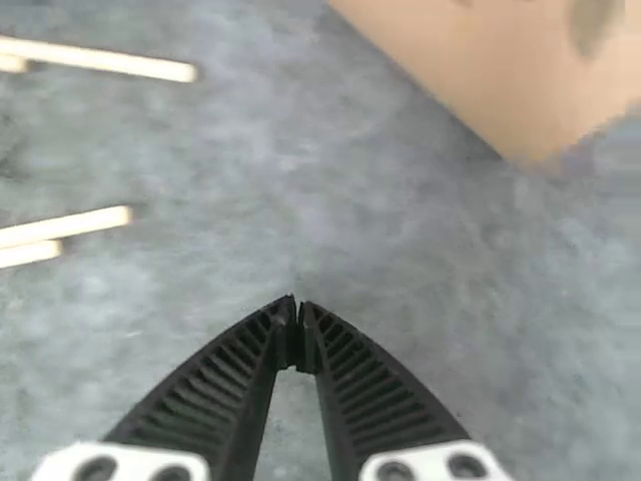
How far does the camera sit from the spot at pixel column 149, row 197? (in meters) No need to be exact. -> Looks like 0.14 m.
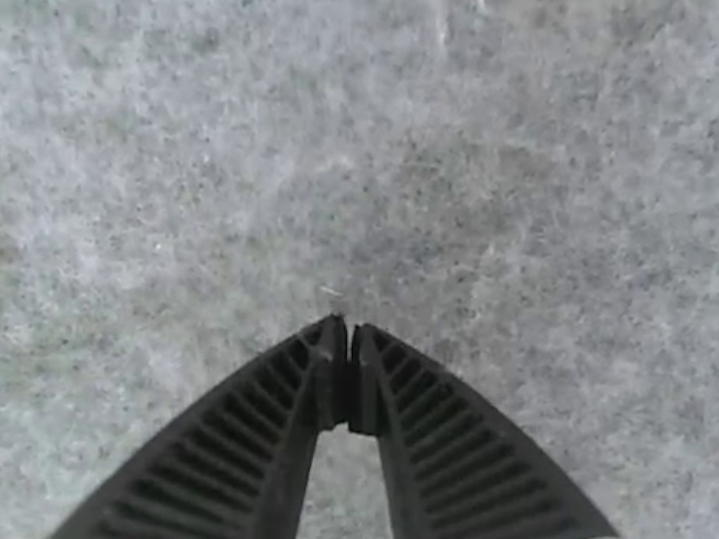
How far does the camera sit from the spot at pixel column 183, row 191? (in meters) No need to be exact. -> Looks like 0.14 m.
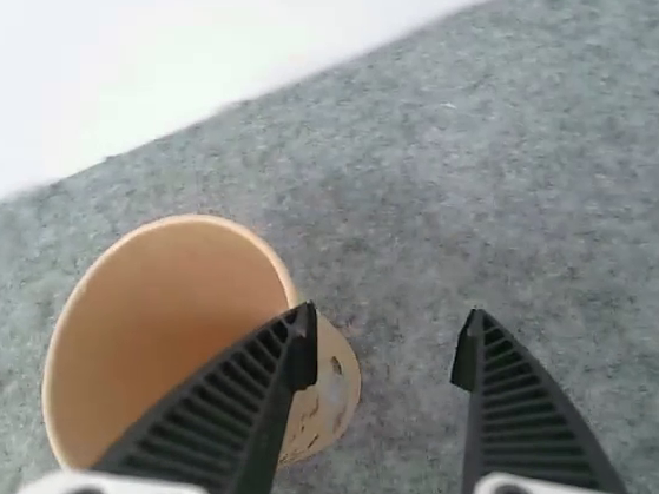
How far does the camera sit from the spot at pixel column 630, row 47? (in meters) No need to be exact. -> Looks like 0.22 m.
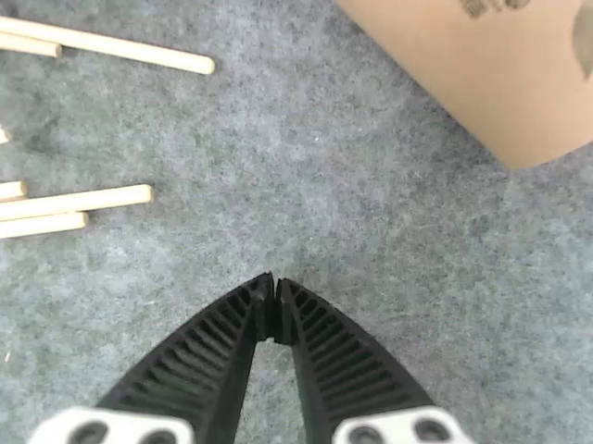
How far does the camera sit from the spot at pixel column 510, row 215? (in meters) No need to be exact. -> Looks like 0.14 m.
